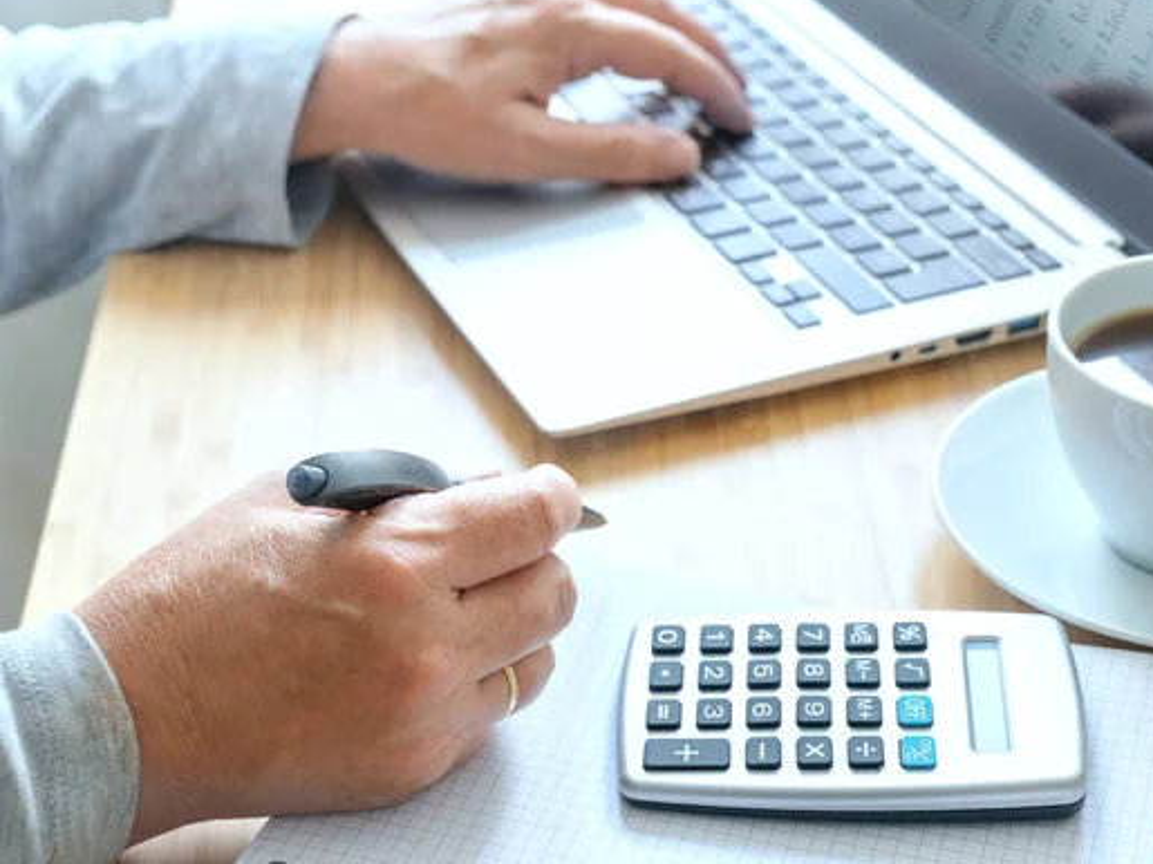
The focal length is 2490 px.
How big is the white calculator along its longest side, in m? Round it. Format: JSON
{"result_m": 0.12}
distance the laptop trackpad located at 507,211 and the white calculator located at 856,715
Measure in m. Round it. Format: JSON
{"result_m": 0.31}
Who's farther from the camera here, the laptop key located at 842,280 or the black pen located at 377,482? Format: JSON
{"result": "laptop key"}
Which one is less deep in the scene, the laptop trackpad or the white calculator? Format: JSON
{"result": "white calculator"}
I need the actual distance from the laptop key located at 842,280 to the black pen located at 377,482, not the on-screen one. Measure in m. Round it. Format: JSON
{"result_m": 0.23}
